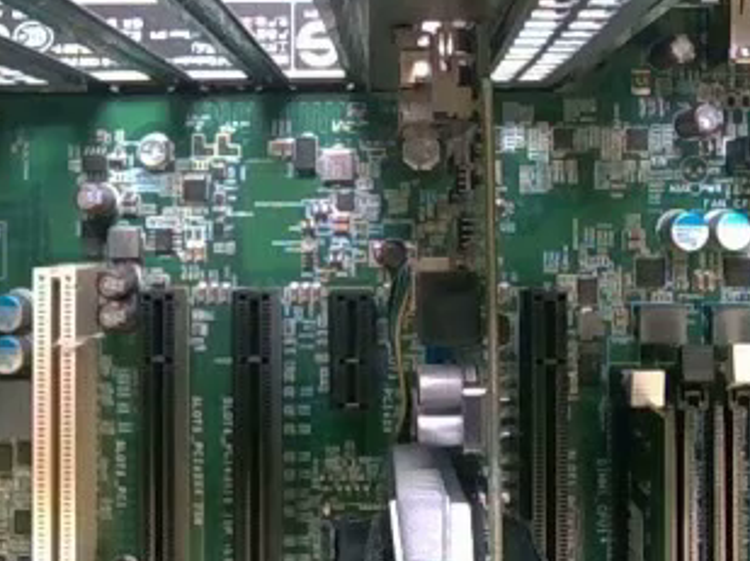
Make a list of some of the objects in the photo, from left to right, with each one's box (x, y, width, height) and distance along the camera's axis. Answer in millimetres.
- cylindrical capacitor: [658, 209, 53, 44]; 199 mm
- cylindrical capacitor: [675, 102, 51, 36]; 197 mm

